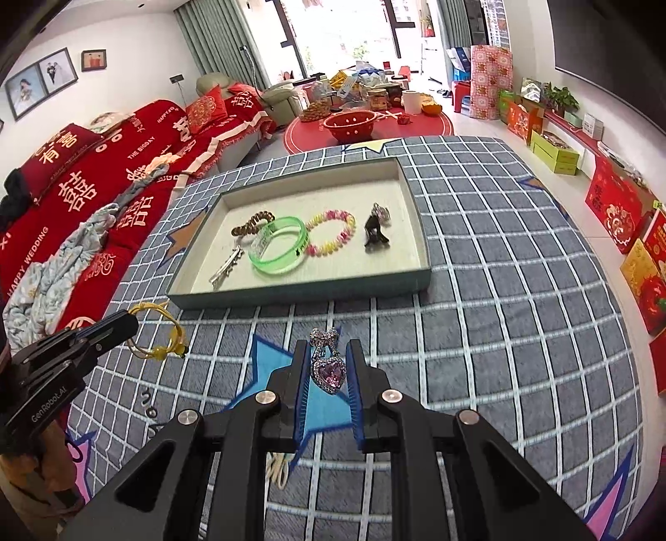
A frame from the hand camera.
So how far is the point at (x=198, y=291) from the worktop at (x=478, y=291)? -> approximately 32.0 cm
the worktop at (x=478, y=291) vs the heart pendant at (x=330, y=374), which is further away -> the worktop
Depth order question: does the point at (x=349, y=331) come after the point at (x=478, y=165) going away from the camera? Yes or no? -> no
